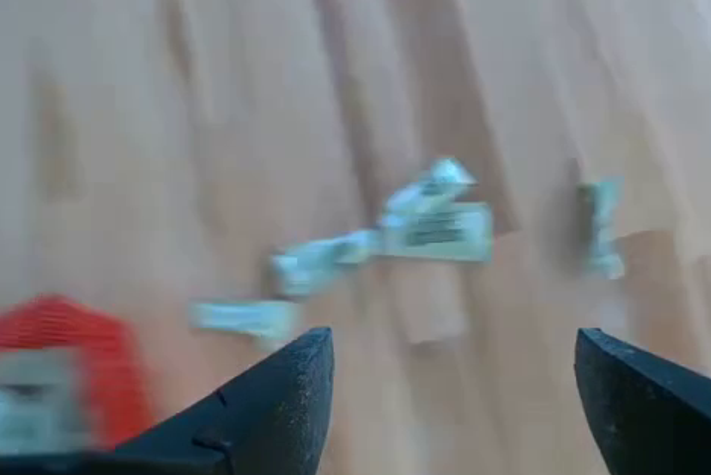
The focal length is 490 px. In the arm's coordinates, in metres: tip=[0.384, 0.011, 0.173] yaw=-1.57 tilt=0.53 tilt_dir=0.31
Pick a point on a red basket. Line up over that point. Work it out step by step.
Red basket: at (47, 322)
Where the gripper would land: (488, 338)
Offset right in the image ≈ -0.239 m
Offset up in the image ≈ 0.007 m
Image right, in the arm's axes = (cos(yaw), sin(yaw)) = (cos(-1.57), sin(-1.57)) = (0.001, -1.000)
Image up, in the arm's axes = (-sin(yaw), cos(yaw)) = (1.000, 0.001)
Move = offset right × image right + offset up × image up = -0.239 × (0.001, -1.000) + 0.007 × (1.000, 0.001) = (0.007, 0.239) m
Goal = tip + move = (0.384, 0.011) + (0.007, 0.239) = (0.391, 0.250) m
Length of the move = √(0.007² + 0.239²) = 0.239 m
Lined up before moving (within 0.02 m)? 0.239 ≥ 0.02, so no
